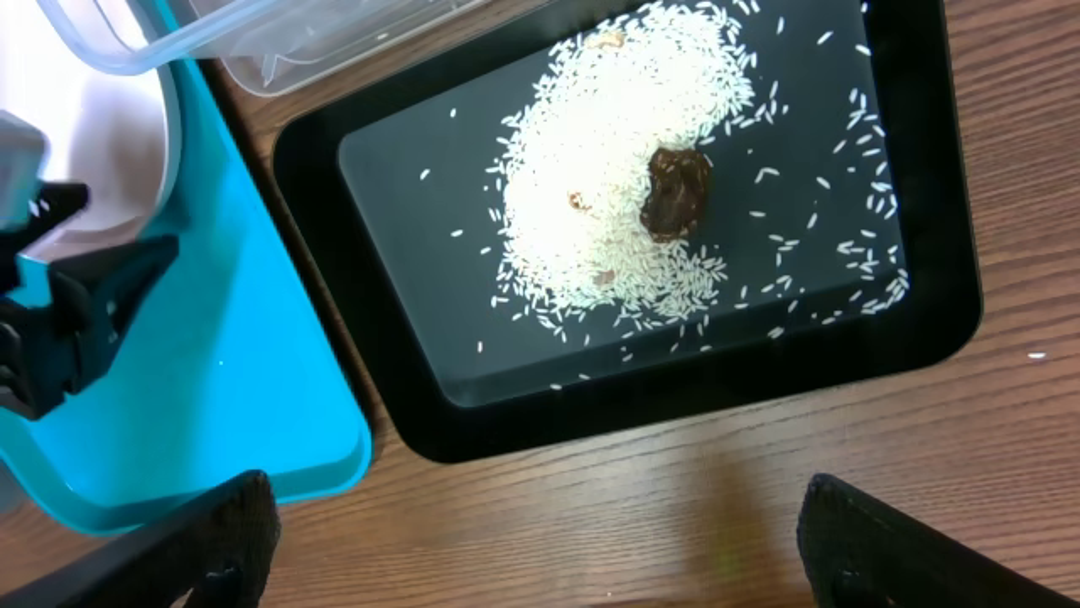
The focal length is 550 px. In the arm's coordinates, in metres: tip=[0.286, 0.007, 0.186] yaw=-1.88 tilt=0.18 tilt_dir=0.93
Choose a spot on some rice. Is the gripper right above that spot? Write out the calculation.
Rice: at (591, 188)
Going straight down, the gripper lands at: (602, 234)
Gap right in the image ≈ -0.007 m
Gap up in the image ≈ 0.022 m
Image right, in the arm's axes = (cos(yaw), sin(yaw)) = (cos(-1.88), sin(-1.88)) = (-0.304, -0.953)
Image up, in the arm's axes = (-sin(yaw), cos(yaw)) = (0.953, -0.304)
Move = gap right × image right + gap up × image up = -0.007 × (-0.304, -0.953) + 0.022 × (0.953, -0.304) = (0.023, 0.000) m
Goal = tip + move = (0.286, 0.007) + (0.023, 0.000) = (0.309, 0.007) m
Distance to move = √(0.023² + 0.000²) = 0.023 m
Lined up (within 0.02 m)? 0.023 ≥ 0.02, so no
